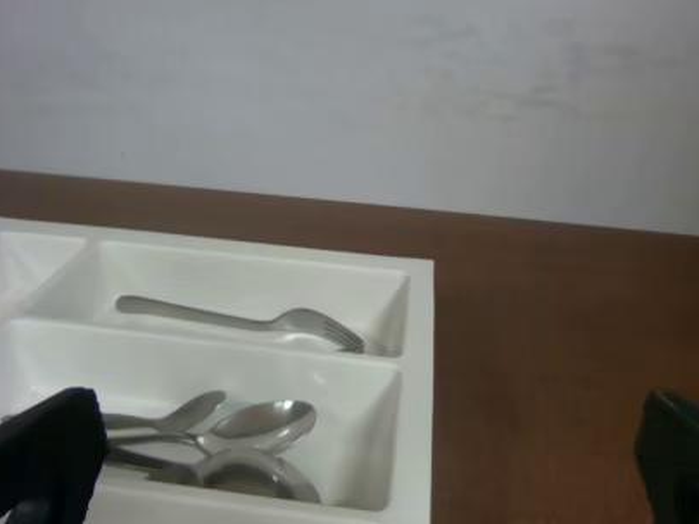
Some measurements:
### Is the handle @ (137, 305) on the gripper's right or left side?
left

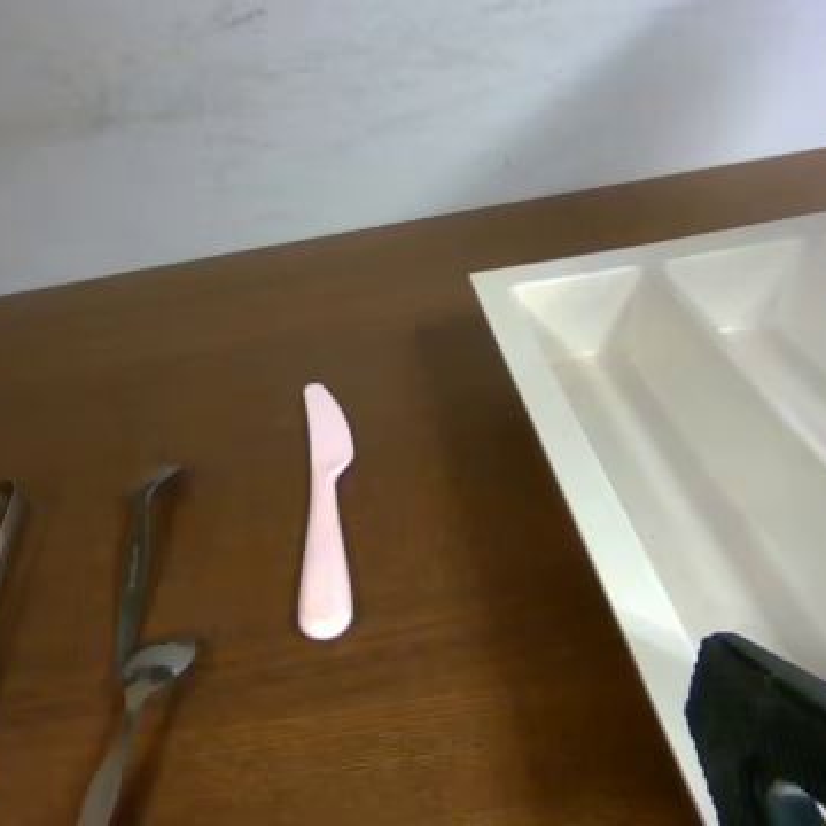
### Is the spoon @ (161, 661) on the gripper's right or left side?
left

